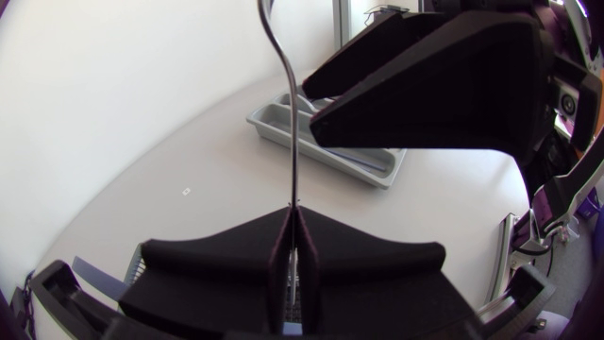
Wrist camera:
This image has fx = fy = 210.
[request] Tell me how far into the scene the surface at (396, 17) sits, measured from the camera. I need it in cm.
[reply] 9.8 cm
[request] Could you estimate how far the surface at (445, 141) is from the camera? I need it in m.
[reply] 0.063 m
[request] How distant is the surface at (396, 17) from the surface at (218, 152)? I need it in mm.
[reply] 490 mm
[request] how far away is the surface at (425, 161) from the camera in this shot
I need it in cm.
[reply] 41.5 cm
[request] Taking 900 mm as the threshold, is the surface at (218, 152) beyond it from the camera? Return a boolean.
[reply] false
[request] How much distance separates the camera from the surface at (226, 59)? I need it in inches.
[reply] 26.7 in
